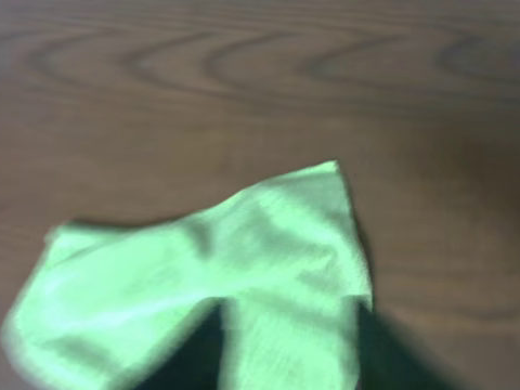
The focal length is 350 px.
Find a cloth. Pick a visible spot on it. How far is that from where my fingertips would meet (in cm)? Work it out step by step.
Where the fingertips would meet: at (284, 322), depth ≈ 9.5 cm
Cloth: at (262, 252), depth ≈ 31.7 cm
Forward = object depth - fingertip depth = 31.7 - 9.5 = 22.2 cm
Right of the fingertips ≈ -2.0 cm
Down from the fingertips ≈ 1.9 cm
Straight-line distance = sqrt(forward^2 + right^2 + down^2) = sqrt(22.2^2 + (-2.0)^2 + 1.9^2) = 22.4 cm
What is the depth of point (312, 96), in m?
0.349
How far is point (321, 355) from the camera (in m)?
0.292
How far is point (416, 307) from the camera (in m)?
0.296
